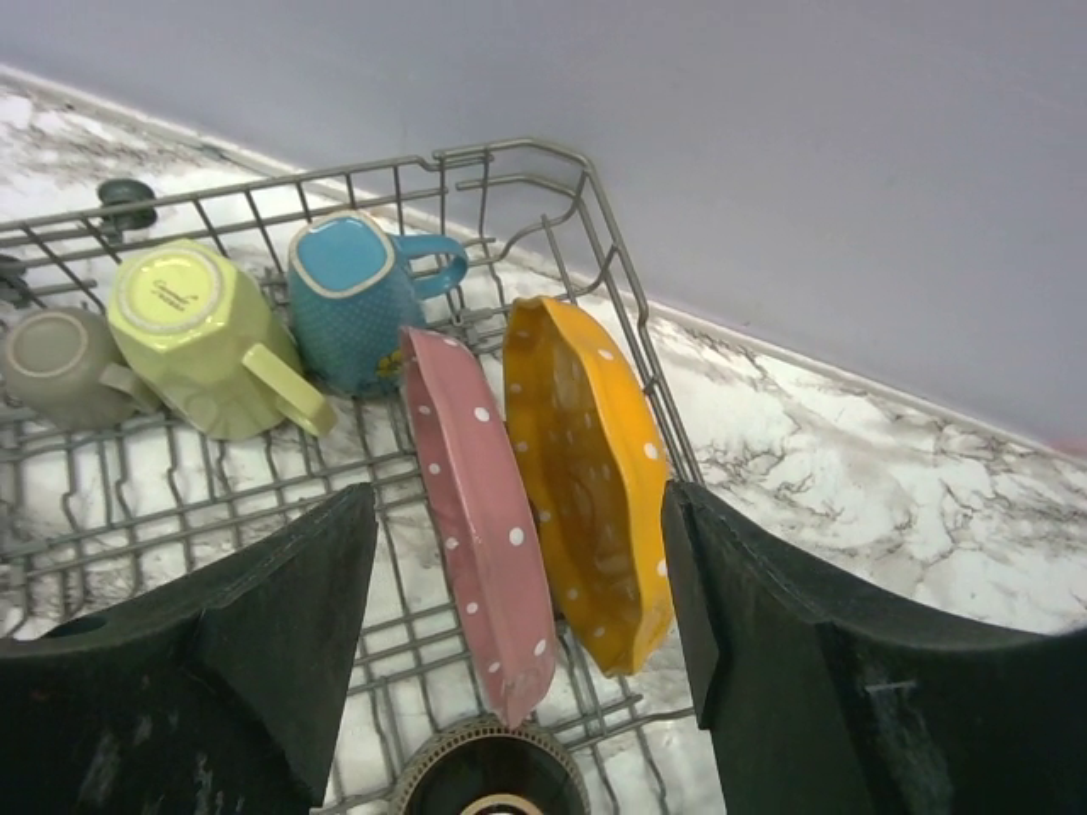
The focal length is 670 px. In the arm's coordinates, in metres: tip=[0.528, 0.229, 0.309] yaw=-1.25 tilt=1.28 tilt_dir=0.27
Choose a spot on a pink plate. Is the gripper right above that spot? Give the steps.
Pink plate: at (481, 508)
Spot straight below the gripper: (493, 575)
Gap right in the image ≈ -0.005 m
Gap up in the image ≈ 0.022 m
Image right, in the arm's axes = (cos(yaw), sin(yaw)) = (cos(-1.25), sin(-1.25)) = (0.315, -0.949)
Image up, in the arm's axes = (-sin(yaw), cos(yaw)) = (0.949, 0.315)
Move = gap right × image right + gap up × image up = -0.005 × (0.315, -0.949) + 0.022 × (0.949, 0.315) = (0.019, 0.012) m
Goal = tip + move = (0.528, 0.229) + (0.019, 0.012) = (0.547, 0.241) m
Distance to move = √(0.019² + 0.012²) = 0.022 m
Lined up (within 0.02 m)? 0.022 ≥ 0.02, so no
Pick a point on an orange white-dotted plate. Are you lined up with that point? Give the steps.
Orange white-dotted plate: at (617, 449)
Spot straight below the gripper: (493, 575)
Gap right in the image ≈ 0.045 m
Gap up in the image ≈ 0.046 m
Image right, in the arm's axes = (cos(yaw), sin(yaw)) = (cos(-1.25), sin(-1.25)) = (0.315, -0.949)
Image up, in the arm's axes = (-sin(yaw), cos(yaw)) = (0.949, 0.315)
Move = gap right × image right + gap up × image up = 0.045 × (0.315, -0.949) + 0.046 × (0.949, 0.315) = (0.058, -0.028) m
Goal = tip + move = (0.528, 0.229) + (0.058, -0.028) = (0.586, 0.201) m
Distance to move = √(0.058² + (-0.028)²) = 0.064 m
Lined up (within 0.02 m)? 0.064 ≥ 0.02, so no
